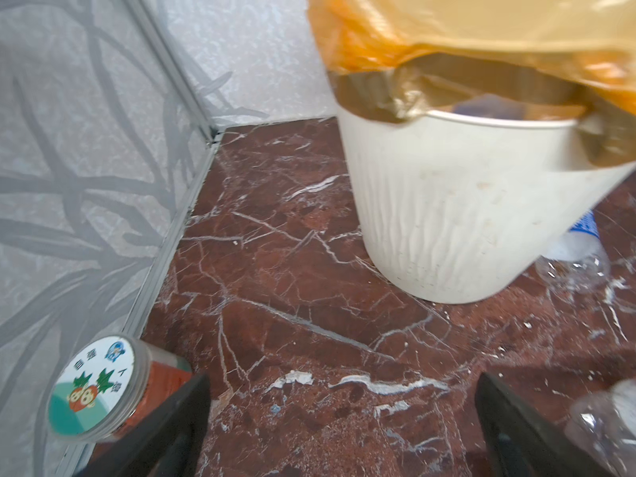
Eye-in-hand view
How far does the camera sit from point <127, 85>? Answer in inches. about 18.6 inches
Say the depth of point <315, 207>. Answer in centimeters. about 43.7 centimeters
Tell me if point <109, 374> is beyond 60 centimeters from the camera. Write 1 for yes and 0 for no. 0
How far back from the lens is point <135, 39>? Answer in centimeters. about 48.6 centimeters
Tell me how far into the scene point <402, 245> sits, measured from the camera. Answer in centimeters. about 24.5 centimeters
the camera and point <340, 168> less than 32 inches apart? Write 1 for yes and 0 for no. 1
